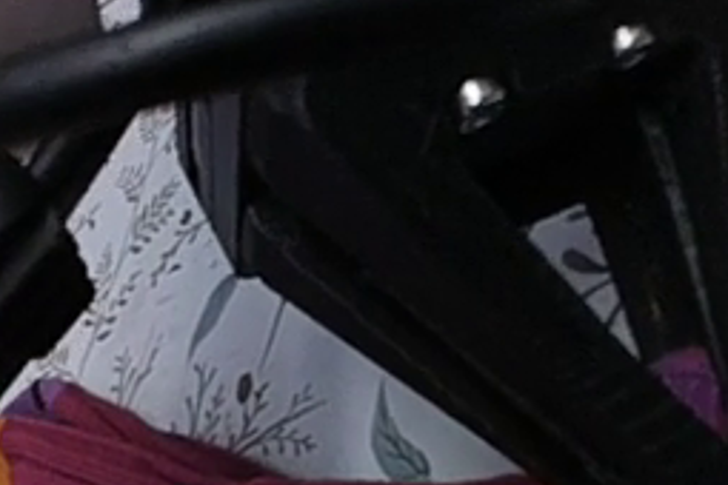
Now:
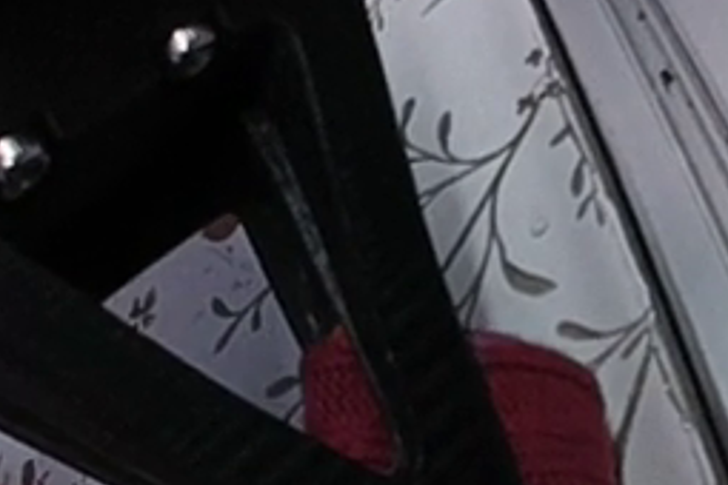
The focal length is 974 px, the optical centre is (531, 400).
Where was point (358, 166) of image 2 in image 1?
moved
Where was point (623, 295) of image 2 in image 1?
out of view
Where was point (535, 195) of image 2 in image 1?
out of view
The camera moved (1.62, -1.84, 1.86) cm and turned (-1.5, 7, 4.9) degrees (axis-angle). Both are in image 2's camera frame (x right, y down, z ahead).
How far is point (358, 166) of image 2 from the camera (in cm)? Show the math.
Match in image 1: it moved, so can't triangulate
Depth by eye ~ 9.7 cm
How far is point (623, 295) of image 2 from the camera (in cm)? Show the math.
Match in image 1: out of view, so can't triangulate
Depth by eye ~ 13.8 cm
